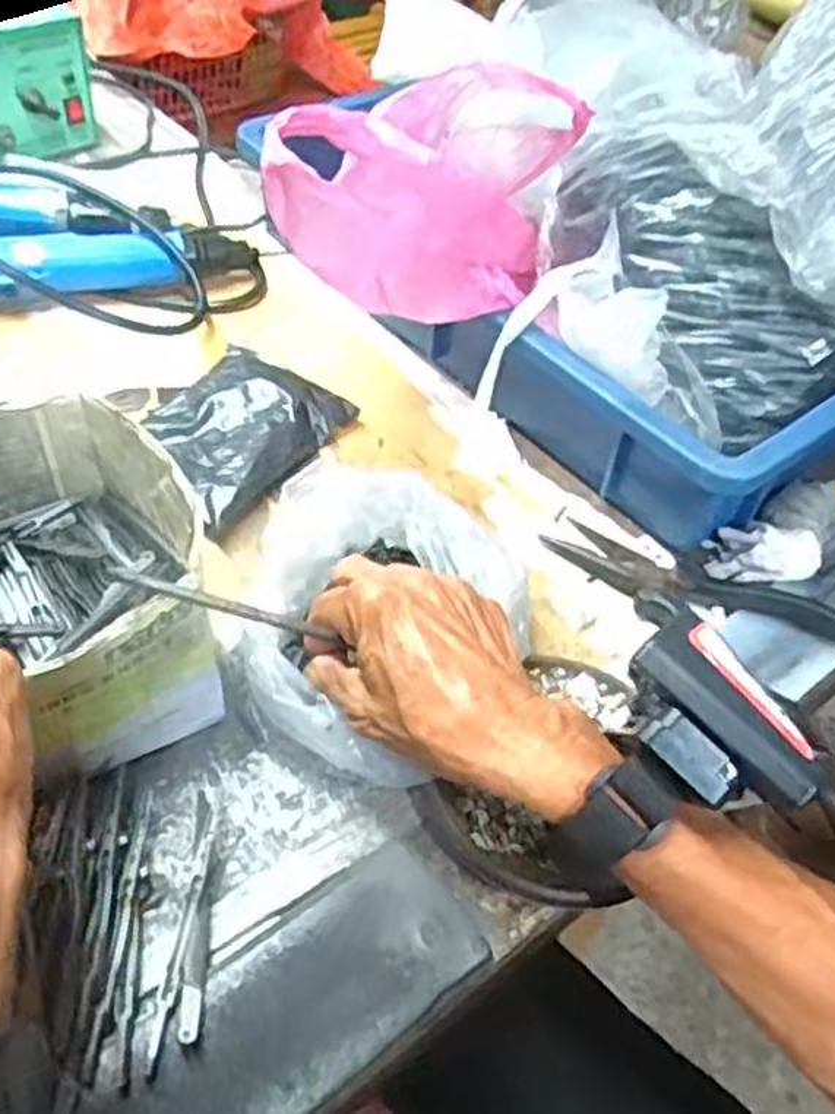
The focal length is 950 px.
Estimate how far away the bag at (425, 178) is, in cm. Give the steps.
Edges: (265, 130), (587, 130)
Real span ≈ 16.6 cm
Apparent span = 587 − 265 = 322 px
Depth = focal length × real span / apparent span = 950 × 16.6 / 322 = 49.0 cm
